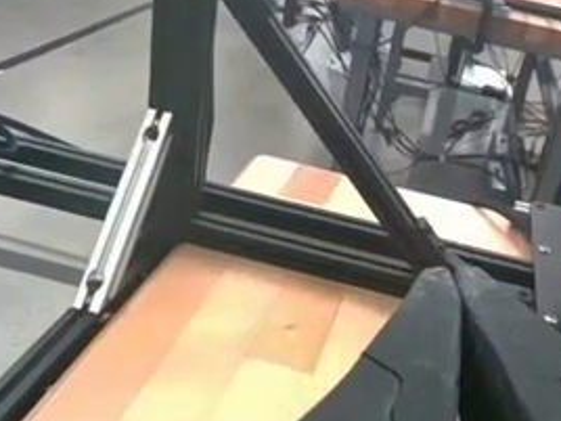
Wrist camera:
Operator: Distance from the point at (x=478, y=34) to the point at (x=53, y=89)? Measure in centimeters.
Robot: Roughly 185.0 cm.
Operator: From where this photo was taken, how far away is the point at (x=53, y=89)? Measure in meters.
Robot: Roughly 2.843 m.
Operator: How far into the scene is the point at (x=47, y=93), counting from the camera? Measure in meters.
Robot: Roughly 2.794 m.
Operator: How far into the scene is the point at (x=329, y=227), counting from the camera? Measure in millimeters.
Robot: Roughly 572 mm.
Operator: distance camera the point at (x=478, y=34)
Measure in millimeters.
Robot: Roughly 1600 mm.
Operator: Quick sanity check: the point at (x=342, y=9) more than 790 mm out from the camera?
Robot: Yes.
